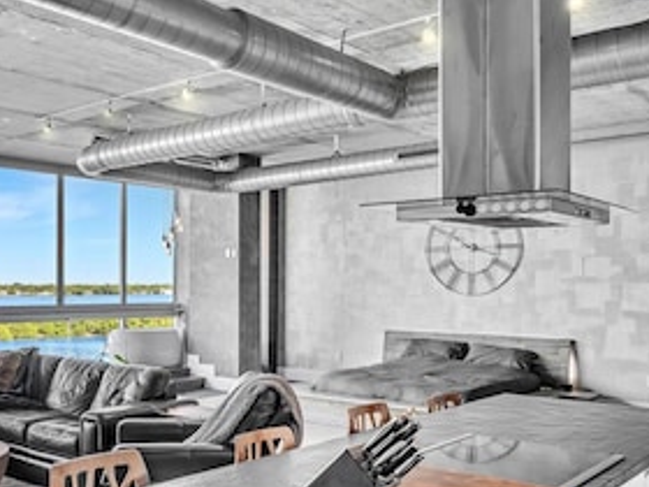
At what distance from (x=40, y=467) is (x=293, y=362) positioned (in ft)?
21.7

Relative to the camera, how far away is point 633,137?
9244 millimetres

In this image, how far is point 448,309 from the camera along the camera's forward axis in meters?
10.2

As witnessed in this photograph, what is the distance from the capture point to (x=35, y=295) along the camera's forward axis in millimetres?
10290

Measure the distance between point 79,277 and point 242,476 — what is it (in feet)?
30.3

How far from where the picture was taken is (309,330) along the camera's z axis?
1127cm

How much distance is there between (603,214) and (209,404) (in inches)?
281

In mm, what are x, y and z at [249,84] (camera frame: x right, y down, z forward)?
(-710, -1412, 6956)

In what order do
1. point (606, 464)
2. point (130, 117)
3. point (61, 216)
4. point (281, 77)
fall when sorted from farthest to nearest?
1. point (61, 216)
2. point (130, 117)
3. point (281, 77)
4. point (606, 464)

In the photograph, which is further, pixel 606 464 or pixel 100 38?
pixel 100 38

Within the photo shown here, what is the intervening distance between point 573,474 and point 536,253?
24.6 ft

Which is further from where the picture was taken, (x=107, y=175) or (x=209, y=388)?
(x=209, y=388)

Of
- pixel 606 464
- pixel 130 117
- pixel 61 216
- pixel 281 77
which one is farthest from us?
pixel 61 216

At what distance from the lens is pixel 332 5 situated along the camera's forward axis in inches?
205

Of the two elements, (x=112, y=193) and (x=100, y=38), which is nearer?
(x=100, y=38)

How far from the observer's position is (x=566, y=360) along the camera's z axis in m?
9.17

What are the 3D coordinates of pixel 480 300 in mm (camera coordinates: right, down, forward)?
(1850, 727, 9947)

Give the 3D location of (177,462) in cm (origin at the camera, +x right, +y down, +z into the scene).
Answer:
(-75, 111, 376)

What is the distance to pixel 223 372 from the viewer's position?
37.1 feet

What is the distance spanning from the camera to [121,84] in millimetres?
6727

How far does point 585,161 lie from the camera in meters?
9.50

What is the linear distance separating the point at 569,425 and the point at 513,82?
1432mm

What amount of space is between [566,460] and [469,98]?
1.34 metres
